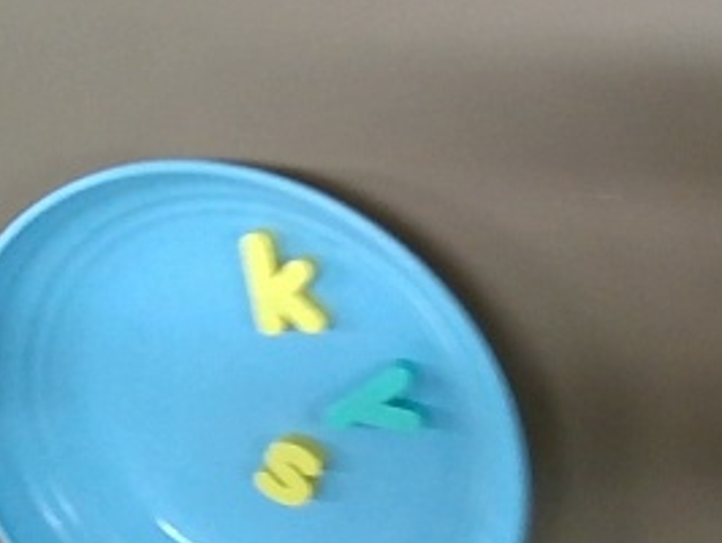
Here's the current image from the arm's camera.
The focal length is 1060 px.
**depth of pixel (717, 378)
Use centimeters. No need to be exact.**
Roughly 31 cm from the viewpoint.

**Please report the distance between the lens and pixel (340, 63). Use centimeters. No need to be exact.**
That's 32 cm.

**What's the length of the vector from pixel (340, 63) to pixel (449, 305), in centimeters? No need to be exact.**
Looks like 8 cm.

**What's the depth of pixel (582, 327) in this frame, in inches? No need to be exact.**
The depth is 13 in.

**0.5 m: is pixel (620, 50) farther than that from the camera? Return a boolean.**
false

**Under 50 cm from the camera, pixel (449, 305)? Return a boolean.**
true

